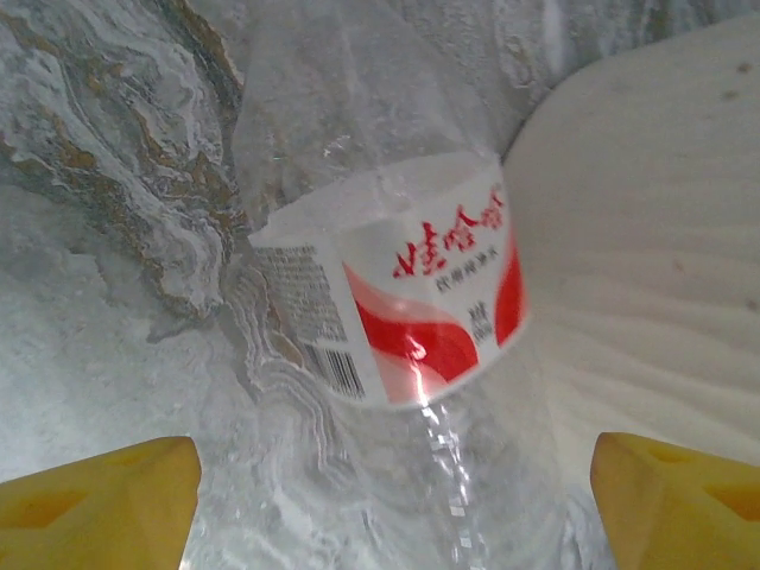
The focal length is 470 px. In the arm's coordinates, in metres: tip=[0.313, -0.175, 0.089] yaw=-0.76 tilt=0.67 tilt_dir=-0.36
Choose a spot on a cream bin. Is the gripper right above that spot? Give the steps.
Cream bin: at (641, 238)
Where the gripper would land: (257, 357)
Offset right in the picture ≈ 0.089 m
Offset up in the picture ≈ 0.039 m
Picture right, in the arm's axes = (cos(yaw), sin(yaw)) = (cos(-0.76), sin(-0.76)) = (0.725, -0.689)
Picture up, in the arm's axes = (-sin(yaw), cos(yaw)) = (0.689, 0.725)
Move = offset right × picture right + offset up × picture up = 0.089 × (0.725, -0.689) + 0.039 × (0.689, 0.725) = (0.091, -0.033) m
Target = tip + move = (0.313, -0.175) + (0.091, -0.033) = (0.404, -0.208) m
Distance to move = √(0.091² + (-0.033)²) = 0.097 m
Lined up (within 0.02 m)? 0.097 ≥ 0.02, so no
